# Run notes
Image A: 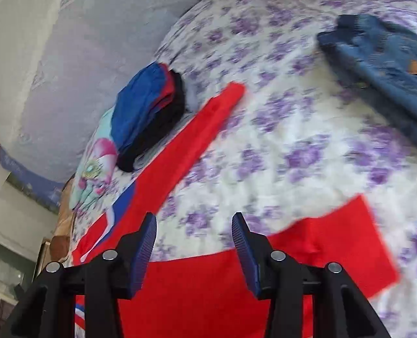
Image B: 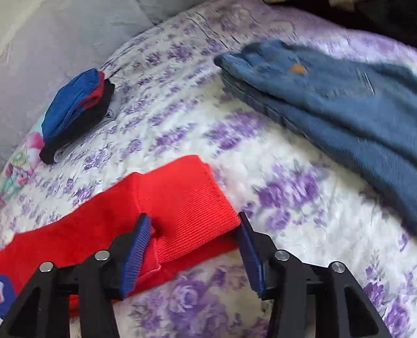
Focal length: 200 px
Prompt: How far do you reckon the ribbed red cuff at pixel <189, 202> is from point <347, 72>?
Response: Approx. 21 cm.

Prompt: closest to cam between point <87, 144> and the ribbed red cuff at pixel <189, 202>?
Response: The ribbed red cuff at pixel <189, 202>.

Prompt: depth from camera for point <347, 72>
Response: Approx. 16 cm.

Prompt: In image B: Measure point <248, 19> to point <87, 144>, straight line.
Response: Approx. 57 cm.

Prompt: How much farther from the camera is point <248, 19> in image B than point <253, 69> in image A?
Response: 14 cm.

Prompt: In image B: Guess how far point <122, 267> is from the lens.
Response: Approx. 7 cm.

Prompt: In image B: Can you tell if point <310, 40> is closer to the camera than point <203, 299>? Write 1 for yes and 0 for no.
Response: 0

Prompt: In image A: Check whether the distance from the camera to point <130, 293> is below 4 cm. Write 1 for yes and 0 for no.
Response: 0

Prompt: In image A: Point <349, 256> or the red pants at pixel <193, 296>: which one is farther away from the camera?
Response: The red pants at pixel <193, 296>.

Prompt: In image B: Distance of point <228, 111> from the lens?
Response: Approx. 22 cm.

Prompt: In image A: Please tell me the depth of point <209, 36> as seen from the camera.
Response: Approx. 49 cm.

